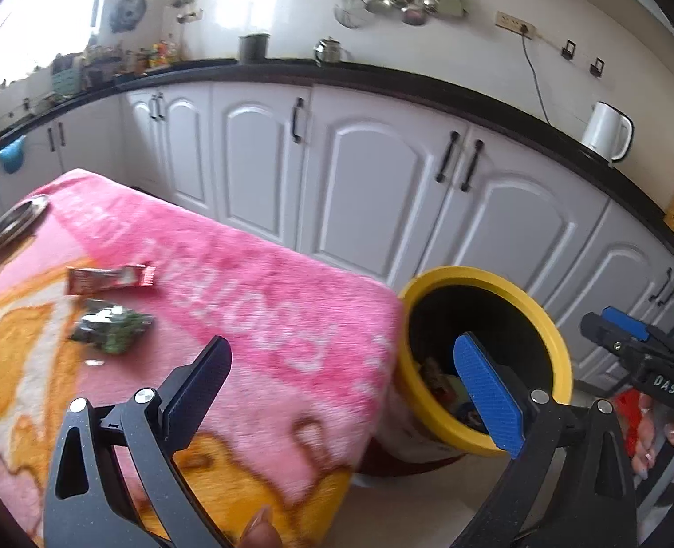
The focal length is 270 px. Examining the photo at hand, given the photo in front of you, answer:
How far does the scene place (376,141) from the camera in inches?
23.37

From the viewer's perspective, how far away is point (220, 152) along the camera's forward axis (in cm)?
82.6

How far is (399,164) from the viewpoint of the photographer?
602 millimetres

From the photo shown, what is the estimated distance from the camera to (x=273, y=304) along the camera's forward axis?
22.5 centimetres

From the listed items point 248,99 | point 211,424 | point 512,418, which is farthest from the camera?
point 248,99

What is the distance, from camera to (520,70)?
0.64 m

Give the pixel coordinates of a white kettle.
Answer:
(606, 130)

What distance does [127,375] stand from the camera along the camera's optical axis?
14.8 centimetres

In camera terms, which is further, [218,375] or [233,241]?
[233,241]

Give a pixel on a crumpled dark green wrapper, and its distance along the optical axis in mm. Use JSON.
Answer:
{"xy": [113, 326], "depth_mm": 153}

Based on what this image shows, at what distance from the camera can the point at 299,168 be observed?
734 mm

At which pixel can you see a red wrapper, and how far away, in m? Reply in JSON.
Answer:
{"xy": [111, 278], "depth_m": 0.189}

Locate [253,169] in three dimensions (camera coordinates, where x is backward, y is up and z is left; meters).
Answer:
(-0.808, 0.334, 0.271)

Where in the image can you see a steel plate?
(16,222)

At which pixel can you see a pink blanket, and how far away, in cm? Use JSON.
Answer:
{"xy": [260, 293], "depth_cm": 23.2}

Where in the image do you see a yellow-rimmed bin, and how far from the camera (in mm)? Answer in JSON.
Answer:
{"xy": [557, 337], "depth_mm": 293}

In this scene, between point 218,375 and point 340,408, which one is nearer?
point 218,375

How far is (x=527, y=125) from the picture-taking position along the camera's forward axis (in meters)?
0.39

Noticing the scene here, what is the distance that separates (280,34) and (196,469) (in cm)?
154.1

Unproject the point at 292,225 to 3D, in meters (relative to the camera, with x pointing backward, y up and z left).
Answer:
(-0.871, 0.157, 0.144)

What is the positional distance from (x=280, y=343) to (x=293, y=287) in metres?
0.06

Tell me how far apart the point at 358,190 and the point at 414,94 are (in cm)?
29.4

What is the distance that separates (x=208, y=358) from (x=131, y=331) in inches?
5.24
